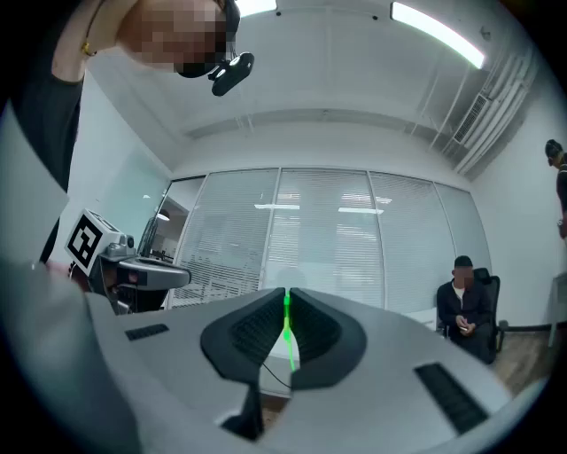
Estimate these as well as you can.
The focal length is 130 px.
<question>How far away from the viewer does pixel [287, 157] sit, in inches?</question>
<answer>It's roughly 65.1 inches from the lens.</answer>
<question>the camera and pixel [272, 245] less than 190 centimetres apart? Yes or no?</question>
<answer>yes</answer>
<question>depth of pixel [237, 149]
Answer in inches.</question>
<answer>Roughly 74.9 inches.</answer>
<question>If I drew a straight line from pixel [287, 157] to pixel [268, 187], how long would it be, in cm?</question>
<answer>It comes to 53.6 centimetres.</answer>
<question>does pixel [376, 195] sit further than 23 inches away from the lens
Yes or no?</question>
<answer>yes</answer>
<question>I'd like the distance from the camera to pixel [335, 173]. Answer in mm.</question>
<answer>Approximately 1466 millimetres.</answer>
